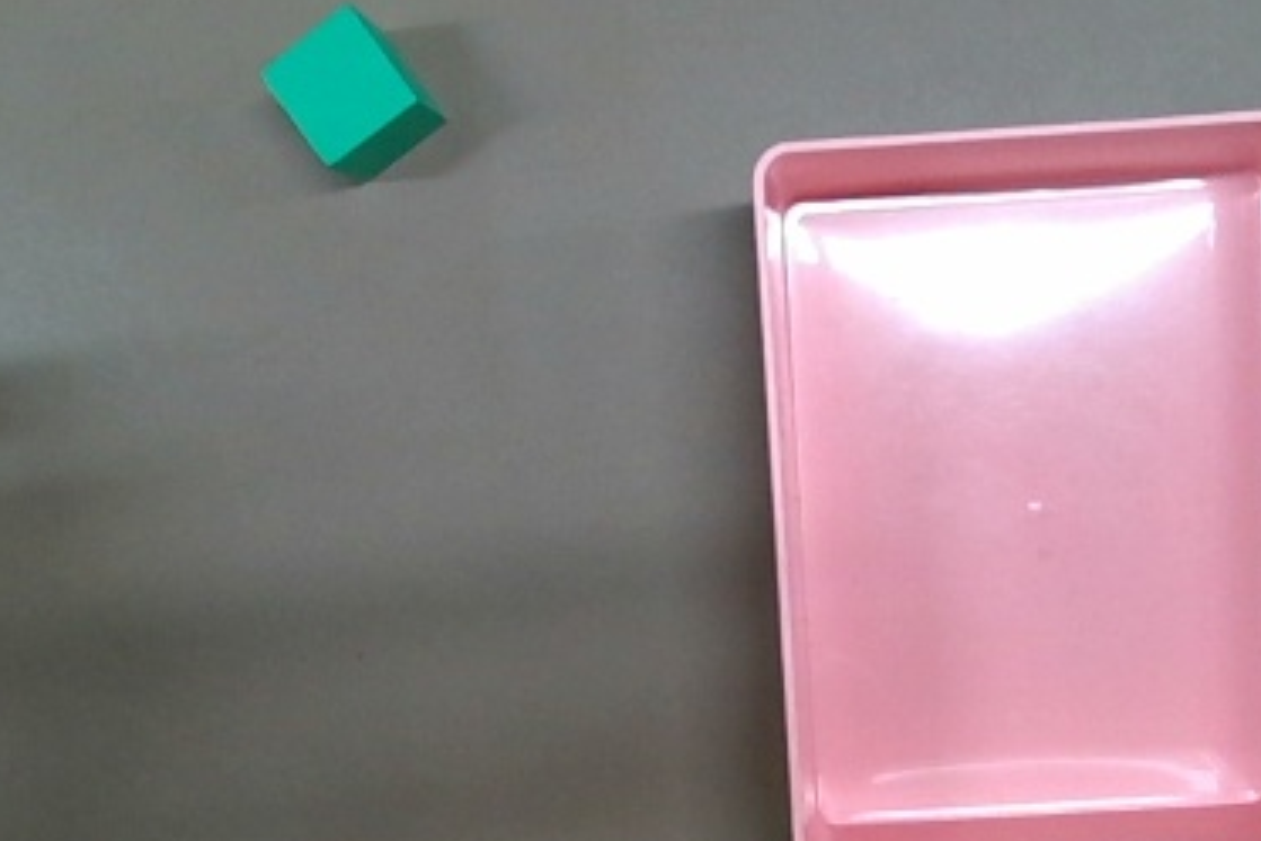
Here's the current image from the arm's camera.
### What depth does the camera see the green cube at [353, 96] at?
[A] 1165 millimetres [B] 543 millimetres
[B] 543 millimetres

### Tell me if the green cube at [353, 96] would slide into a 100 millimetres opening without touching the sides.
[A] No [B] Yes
[B] Yes

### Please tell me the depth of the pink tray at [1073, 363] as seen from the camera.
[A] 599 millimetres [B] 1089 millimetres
[A] 599 millimetres

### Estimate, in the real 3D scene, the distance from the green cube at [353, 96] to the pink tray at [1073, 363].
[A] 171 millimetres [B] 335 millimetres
[B] 335 millimetres

